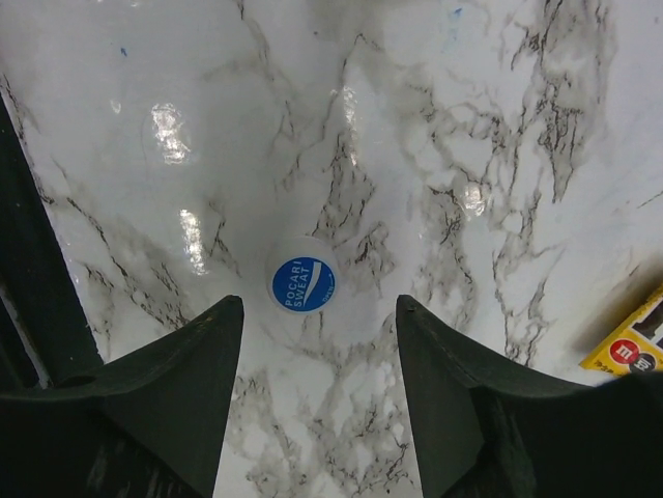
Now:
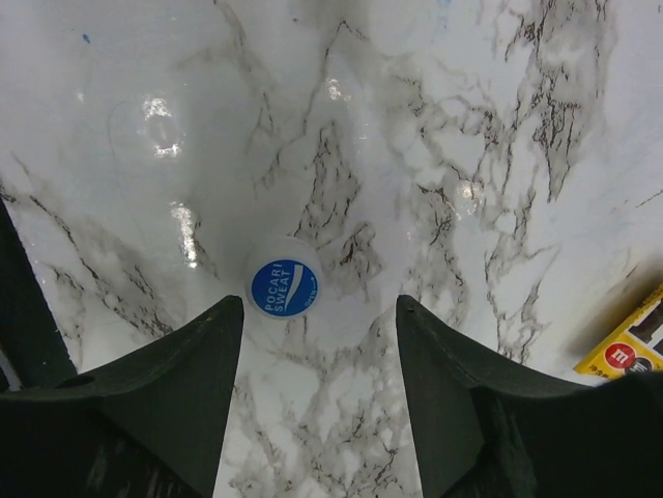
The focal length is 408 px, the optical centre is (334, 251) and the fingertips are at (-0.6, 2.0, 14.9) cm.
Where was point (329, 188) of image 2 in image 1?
[346, 190]
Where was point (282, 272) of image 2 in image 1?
[301, 269]
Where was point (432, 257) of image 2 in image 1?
[442, 256]
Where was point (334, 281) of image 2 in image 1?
[349, 278]
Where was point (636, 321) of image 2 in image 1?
[639, 317]
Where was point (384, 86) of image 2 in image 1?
[398, 94]
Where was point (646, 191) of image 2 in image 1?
[647, 192]
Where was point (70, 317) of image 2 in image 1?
[100, 313]
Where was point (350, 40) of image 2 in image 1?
[366, 52]
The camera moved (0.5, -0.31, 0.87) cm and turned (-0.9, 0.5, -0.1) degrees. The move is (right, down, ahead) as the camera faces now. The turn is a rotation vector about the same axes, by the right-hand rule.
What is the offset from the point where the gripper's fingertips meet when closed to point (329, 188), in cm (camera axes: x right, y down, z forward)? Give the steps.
Match in image 1: (346, 190)
Lens distortion: small, but there's too little parallax to triangulate reliably
Estimated depth ≈ 15.4 cm
Right of the camera = (x - centre x) · depth / focal length = (329 - 334) · 15.4 / 408 = -0.2 cm
Down from the camera = (y - centre y) · depth / focal length = (188 - 251) · 15.4 / 408 = -2.4 cm
Offset = (right, down, depth) - fingertips = (-0.2, -2.4, 15.4) - (-0.6, 2.0, 14.9) = (0.4, -4.4, 0.5) cm
Is that point where the fingertips would close? no
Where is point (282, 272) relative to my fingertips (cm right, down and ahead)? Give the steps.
Match in image 1: (301, 269)
Lens distortion: small
With the camera's turn undone = (301, 269) rotated by (0.9, -0.5, 0.1) degrees = (297, 263)
Disparity in x = 297 - 282 = 15 px
Pixels from centre = 297 - 334 = -37 px
Depth = (focal length · move right - pixels from centre · move ahead) / disparity = (408 · 0.5 - (-37) · 0.87) / 15 = (204 - (-32.19)) / 15 = 236.19 / 15 = 15.7 cm
Right of the camera = (x - centre x) · depth / focal length = (282 - 334) · 15.7 / 408 = -2.0 cm
Down from the camera = (y - centre y) · depth / focal length = (272 - 251) · 15.7 / 408 = 0.8 cm
Offset = (right, down, depth) - fingertips = (-2.0, 0.8, 15.7) - (-0.6, 2.0, 14.9) = (-1.4, -1.2, 0.8) cm
Is that point where the fingertips would close? maybe
